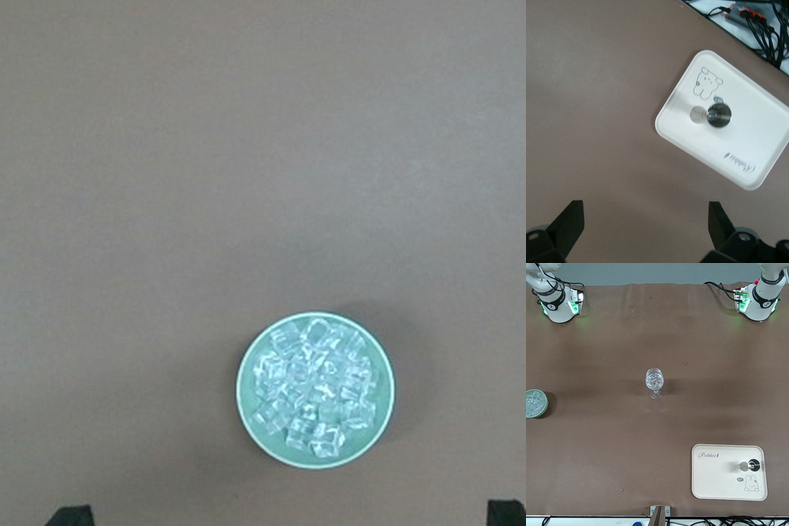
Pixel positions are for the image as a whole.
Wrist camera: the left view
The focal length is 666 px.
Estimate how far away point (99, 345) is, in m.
0.612
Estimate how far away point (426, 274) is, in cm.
61.0
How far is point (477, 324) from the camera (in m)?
0.612
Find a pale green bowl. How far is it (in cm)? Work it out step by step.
Location: (314, 389)
Opposite edges: (235, 390), (394, 390)
Span in the image = 394 - 235 = 159 px
True span ≈ 13.7 cm
Depth = focal length × true span / span in the image = 666 × 13.7 / 159 = 57.4 cm
